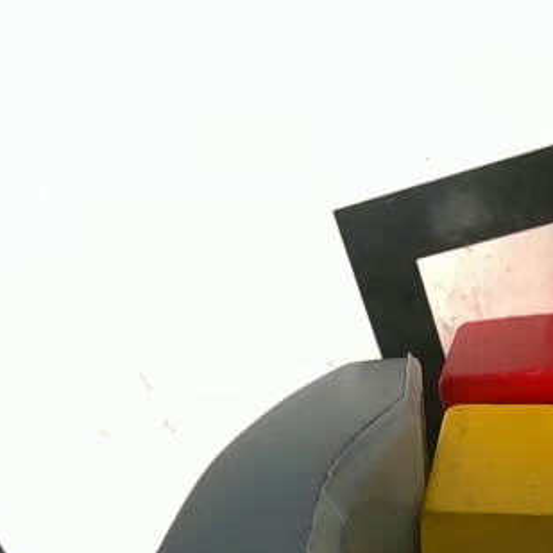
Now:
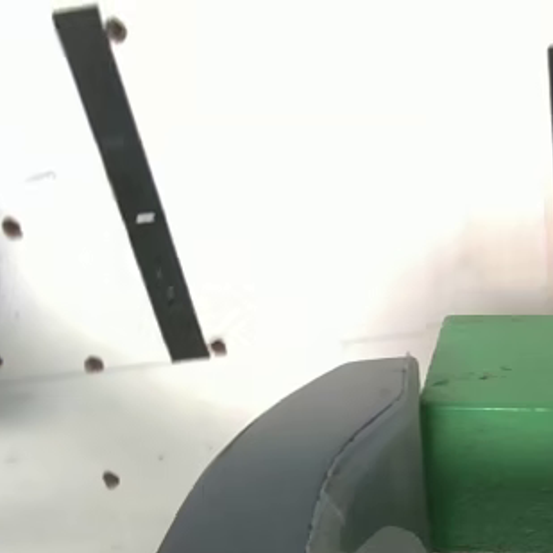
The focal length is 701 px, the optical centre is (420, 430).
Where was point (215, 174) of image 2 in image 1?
out of view
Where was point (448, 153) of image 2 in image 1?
[240, 360]
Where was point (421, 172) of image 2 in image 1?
[214, 386]
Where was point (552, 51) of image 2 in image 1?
[341, 215]
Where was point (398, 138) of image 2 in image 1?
[174, 348]
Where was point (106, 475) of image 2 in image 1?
out of view
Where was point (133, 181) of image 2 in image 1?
out of view
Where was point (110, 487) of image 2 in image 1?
out of view
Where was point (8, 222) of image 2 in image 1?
out of view
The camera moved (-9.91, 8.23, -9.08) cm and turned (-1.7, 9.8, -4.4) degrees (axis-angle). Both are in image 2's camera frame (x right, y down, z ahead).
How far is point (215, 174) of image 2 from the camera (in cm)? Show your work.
In image 1: out of view, so can't triangulate
Estimated depth ≈ 29.8 cm
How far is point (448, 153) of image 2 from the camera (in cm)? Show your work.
In image 1: (240, 360)
Lens distortion: small
With the camera's turn undone = (240, 360) rotated by (1.7, -9.8, 4.4) degrees = (111, 315)
Disparity in x = 111 - 448 = -337 px
Pixels from centre = 111 - 420 = -309 px
Depth = (focal length · move right - pixels from centre · move ahead) / disparity = (701 · (-9.91) - (-309) · (-9.08)) / (-337) = (-6946.91 - 2805.72) / (-337) = -9752.63 / (-337) = 28.9 cm
